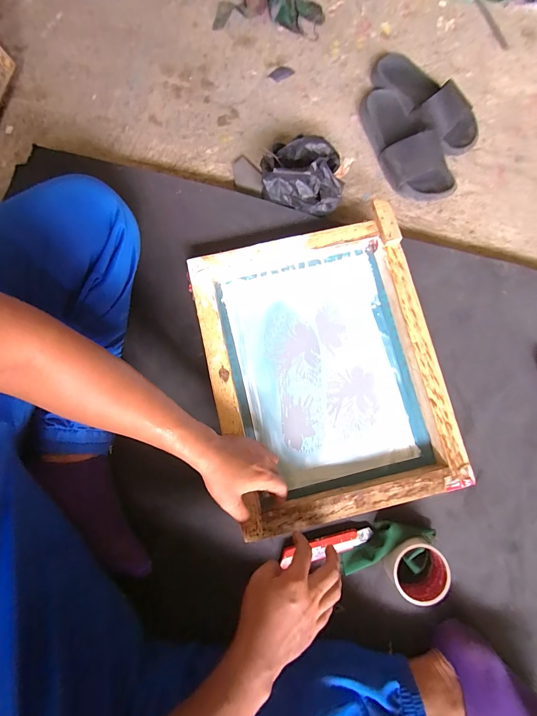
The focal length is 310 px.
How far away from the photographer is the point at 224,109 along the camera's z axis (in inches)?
26.85

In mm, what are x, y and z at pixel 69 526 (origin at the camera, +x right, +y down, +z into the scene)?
(-288, 244, 449)

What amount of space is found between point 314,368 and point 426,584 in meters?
0.37

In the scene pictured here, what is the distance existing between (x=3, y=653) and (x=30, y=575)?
2.88 inches

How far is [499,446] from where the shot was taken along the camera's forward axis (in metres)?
0.56

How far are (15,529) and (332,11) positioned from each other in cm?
118.9

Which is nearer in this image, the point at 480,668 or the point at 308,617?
the point at 308,617

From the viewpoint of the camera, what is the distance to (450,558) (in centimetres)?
51.1

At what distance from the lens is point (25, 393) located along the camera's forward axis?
0.31 meters

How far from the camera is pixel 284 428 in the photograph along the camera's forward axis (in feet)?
1.77

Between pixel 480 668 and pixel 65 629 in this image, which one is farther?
pixel 480 668

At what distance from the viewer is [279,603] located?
1.172 ft

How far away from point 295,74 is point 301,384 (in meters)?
0.70

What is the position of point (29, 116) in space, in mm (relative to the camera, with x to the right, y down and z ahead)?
(-491, -497, 638)

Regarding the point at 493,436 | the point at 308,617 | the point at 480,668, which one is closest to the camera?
the point at 308,617

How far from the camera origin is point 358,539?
1.647 ft

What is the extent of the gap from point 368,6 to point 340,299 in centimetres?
72.6

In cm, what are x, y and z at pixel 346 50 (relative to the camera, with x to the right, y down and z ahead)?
(17.8, -70.2, 70.7)

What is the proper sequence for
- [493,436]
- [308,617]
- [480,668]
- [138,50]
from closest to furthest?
[308,617] → [480,668] → [493,436] → [138,50]

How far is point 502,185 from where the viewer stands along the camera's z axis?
0.68 meters

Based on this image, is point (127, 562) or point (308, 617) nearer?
point (308, 617)

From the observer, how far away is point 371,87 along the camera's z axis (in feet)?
2.19

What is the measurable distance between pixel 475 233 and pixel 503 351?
25.5 centimetres
